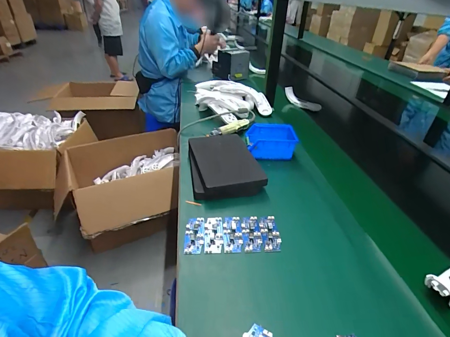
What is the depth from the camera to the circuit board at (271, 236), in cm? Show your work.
Edge pixels: (267, 216), (274, 252)
True size across the view ≈ 7.5 cm
Size in the image = sqrt((274 - 267)^2 + (252 - 216)^2) = 37 px
Focal length ≈ 270 px
Distance from the camera = focal length * true size / size in the image = 270 * 7.5 / 37 = 54.7 cm
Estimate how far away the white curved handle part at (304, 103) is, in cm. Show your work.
Edge pixels: (284, 88), (319, 111)
True size across the view ≈ 18.8 cm
Size in the image = sqrt((319 - 284)^2 + (111 - 88)^2) = 42 px
Distance from the camera = focal length * true size / size in the image = 270 * 18.8 / 42 = 120.9 cm
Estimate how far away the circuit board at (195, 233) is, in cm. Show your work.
Edge pixels: (194, 218), (193, 254)
True size across the view ≈ 7.3 cm
Size in the image = sqrt((194 - 193)^2 + (254 - 218)^2) = 36 px
Distance from the camera = focal length * true size / size in the image = 270 * 7.3 / 36 = 54.8 cm
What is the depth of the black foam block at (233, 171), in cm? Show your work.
Edge pixels: (191, 175), (266, 175)
True size across the view ≈ 20.7 cm
Size in the image = 266 - 191 = 75 px
Distance from the camera = focal length * true size / size in the image = 270 * 20.7 / 75 = 74.5 cm
